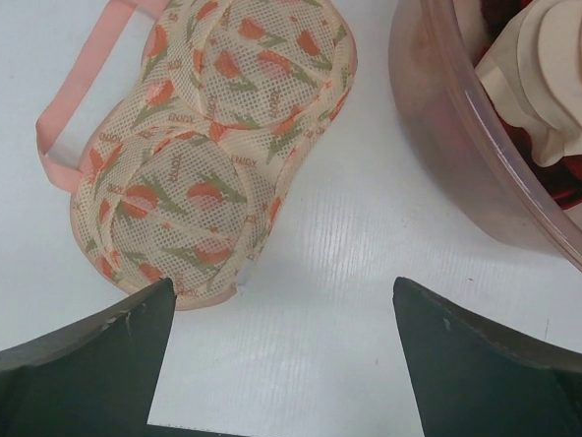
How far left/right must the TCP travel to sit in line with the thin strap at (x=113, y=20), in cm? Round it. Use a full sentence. The sideways correction needed to align the end effector with the thin strap at (x=113, y=20) is 16 cm to the left.
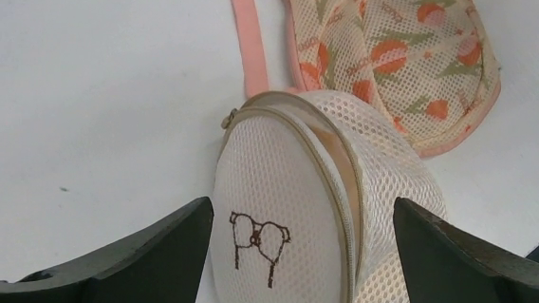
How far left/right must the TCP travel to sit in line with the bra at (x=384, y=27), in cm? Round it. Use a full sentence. The sideways correction needed to align the end effector with the bra at (x=384, y=27) is 7 cm to the right.
